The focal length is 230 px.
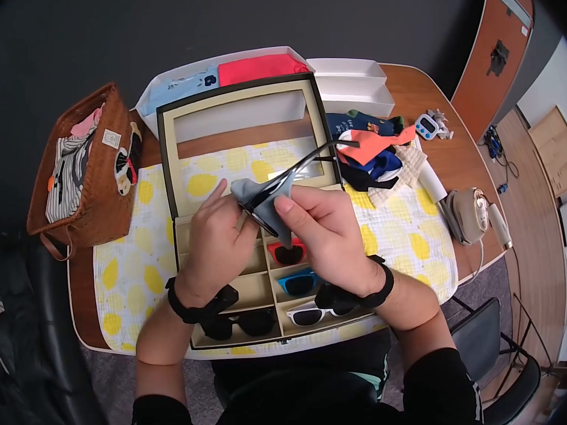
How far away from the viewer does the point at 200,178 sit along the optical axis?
477 mm

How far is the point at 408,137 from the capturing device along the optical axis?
45.1 centimetres

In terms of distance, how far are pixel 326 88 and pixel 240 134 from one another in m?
0.27

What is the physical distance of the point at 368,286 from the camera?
0.22 meters

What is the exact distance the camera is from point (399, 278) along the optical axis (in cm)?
25.3

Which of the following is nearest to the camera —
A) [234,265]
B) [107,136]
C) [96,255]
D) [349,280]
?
[349,280]

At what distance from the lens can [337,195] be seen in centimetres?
19.9

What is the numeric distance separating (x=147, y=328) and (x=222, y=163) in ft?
1.22

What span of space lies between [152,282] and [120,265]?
0.11 meters

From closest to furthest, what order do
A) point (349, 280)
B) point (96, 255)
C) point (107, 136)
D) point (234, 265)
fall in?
1. point (349, 280)
2. point (234, 265)
3. point (107, 136)
4. point (96, 255)

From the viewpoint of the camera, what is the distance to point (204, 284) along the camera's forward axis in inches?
9.37

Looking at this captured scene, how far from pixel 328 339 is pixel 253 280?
0.18 m

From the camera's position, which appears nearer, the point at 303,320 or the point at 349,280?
the point at 349,280

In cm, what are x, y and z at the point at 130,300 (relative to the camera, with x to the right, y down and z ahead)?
(-33.5, 19.3, 38.5)

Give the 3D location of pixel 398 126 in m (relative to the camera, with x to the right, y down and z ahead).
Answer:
(0.294, -0.218, 0.492)

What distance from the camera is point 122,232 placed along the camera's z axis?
43.0 centimetres

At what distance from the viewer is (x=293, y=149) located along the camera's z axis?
0.50 m

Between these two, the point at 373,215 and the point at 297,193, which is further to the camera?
the point at 373,215

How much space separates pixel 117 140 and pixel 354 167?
0.52 m

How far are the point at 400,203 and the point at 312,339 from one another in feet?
1.11

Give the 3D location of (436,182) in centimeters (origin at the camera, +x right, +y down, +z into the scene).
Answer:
(36.1, -7.3, 43.8)

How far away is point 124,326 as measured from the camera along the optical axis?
364 mm
